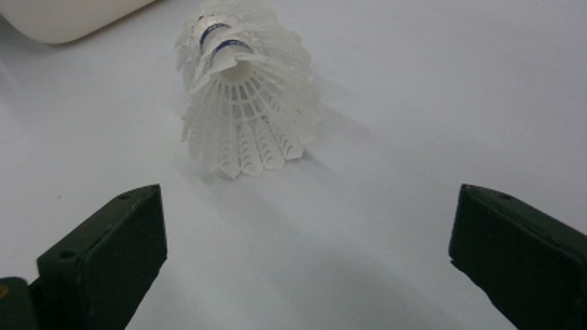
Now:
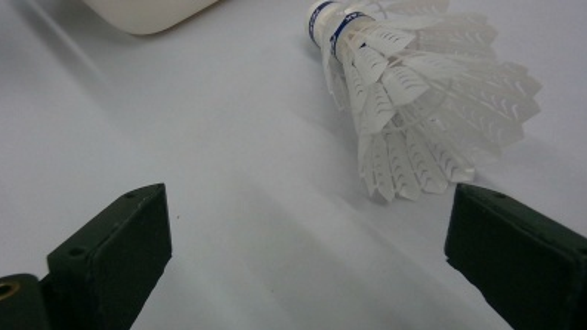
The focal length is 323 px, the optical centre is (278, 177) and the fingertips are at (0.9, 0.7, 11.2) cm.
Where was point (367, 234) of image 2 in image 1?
[211, 204]
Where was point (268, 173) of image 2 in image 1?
[141, 159]
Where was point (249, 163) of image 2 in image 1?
[128, 151]
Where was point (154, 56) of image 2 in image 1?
[65, 63]
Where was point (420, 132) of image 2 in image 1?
[266, 120]
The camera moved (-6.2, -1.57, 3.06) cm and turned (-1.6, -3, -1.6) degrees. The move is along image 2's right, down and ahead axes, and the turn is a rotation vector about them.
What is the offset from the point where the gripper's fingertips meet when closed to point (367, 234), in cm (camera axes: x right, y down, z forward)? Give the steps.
In image 1: (211, 204)
Lens distortion: small
Without the rotation = (211, 204) rotated by (1.6, 3, 1.6) degrees = (228, 193)
Disparity in x = 228 - 367 = -139 px
Pixels from centre = 228 - 278 = -50 px
Depth = (focal length * move right - pixels from centre * move ahead) / disparity = (323 * (-6.2) - (-50) * 3.06) / (-139) = (-2002.6 - (-153)) / (-139) = -1849.6 / (-139) = 13.3 cm
Right of the camera = (x - centre x) * depth / focal length = (367 - 278) * 13.3 / 323 = 3.7 cm
Down from the camera = (y - centre y) * depth / focal length = (234 - 177) * 13.3 / 323 = 2.3 cm
Offset = (right, down, depth) - fingertips = (3.7, 2.3, 13.3) - (0.9, 0.7, 11.2) = (2.8, 1.6, 2.1) cm
Would the fingertips close on that exact spot? no
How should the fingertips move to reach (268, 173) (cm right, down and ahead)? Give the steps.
In image 1: (141, 159)
Lens distortion: small
Without the rotation = (141, 159) rotated by (1.6, 3, 1.6) degrees = (161, 147)
Disparity in x = 161 - 268 = -107 px
Pixels from centre = 161 - 278 = -117 px
Depth = (focal length * move right - pixels from centre * move ahead) / disparity = (323 * (-6.2) - (-117) * 3.06) / (-107) = (-2002.6 - (-358.02)) / (-107) = -1644.58 / (-107) = 15.4 cm
Right of the camera = (x - centre x) * depth / focal length = (268 - 278) * 15.4 / 323 = -0.5 cm
Down from the camera = (y - centre y) * depth / focal length = (173 - 177) * 15.4 / 323 = -0.2 cm
Offset = (right, down, depth) - fingertips = (-0.5, -0.2, 15.4) - (0.9, 0.7, 11.2) = (-1.4, -0.9, 4.2) cm
Would the fingertips close on that exact spot? no
